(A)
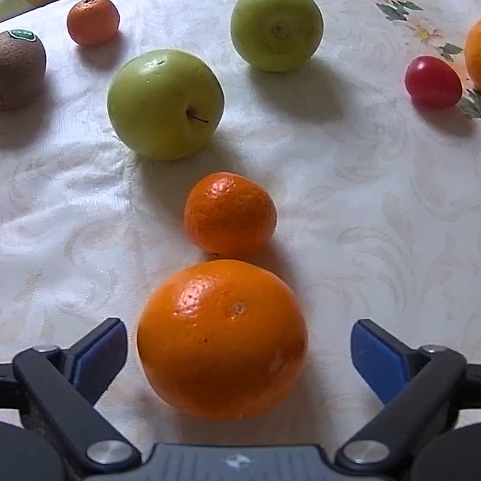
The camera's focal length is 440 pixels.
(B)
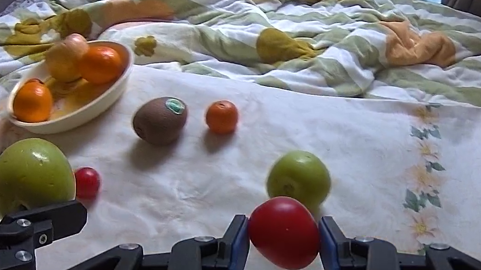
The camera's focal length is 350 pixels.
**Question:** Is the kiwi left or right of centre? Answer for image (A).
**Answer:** Left

